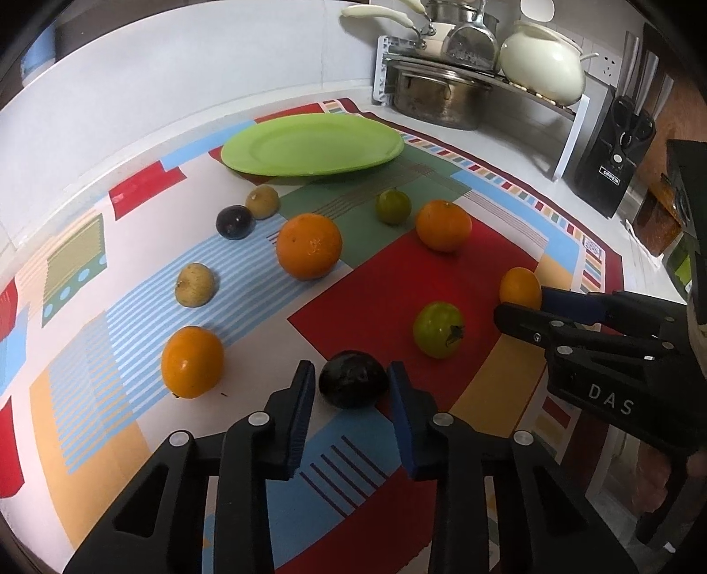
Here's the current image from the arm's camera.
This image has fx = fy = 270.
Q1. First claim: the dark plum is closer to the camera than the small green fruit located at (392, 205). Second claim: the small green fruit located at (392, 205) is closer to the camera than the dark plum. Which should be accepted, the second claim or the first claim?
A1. the first claim

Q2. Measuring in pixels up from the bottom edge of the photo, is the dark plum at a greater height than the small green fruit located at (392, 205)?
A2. no

